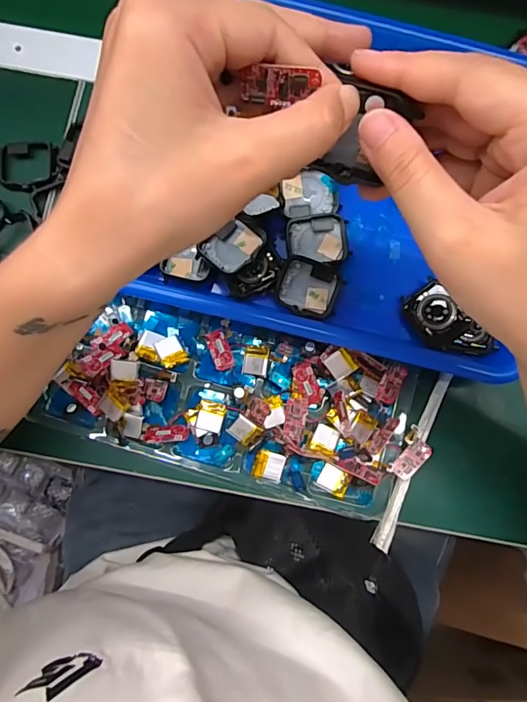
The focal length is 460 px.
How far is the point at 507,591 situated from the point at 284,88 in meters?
0.783

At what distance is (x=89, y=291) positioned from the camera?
16.5 centimetres

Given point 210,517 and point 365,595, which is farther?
point 210,517

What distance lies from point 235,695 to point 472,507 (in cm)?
20.0

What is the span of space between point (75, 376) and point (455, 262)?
0.831 feet

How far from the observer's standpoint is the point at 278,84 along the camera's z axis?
0.160 metres

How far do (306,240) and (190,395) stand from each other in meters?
0.138

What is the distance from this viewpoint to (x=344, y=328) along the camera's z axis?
0.325 meters

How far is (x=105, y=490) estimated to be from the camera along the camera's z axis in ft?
1.632

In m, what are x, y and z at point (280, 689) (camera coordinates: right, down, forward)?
(0.010, 0.191, 0.258)

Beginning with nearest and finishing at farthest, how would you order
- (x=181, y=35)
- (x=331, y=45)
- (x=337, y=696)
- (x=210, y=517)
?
(x=181, y=35), (x=331, y=45), (x=337, y=696), (x=210, y=517)

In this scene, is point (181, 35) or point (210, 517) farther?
point (210, 517)

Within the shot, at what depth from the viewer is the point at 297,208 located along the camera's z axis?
33.0 centimetres

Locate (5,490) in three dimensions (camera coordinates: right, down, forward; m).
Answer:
(-0.459, 0.249, 0.813)

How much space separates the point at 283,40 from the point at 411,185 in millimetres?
64

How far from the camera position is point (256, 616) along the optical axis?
1.113 feet

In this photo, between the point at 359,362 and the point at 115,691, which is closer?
the point at 115,691

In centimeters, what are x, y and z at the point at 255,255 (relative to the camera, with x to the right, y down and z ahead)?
(-0.5, -6.5, 30.8)

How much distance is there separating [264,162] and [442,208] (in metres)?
0.062

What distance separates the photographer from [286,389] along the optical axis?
320mm

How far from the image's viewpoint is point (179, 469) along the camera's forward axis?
319mm

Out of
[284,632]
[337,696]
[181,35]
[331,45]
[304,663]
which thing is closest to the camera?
[181,35]

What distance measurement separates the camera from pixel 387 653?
0.371 m
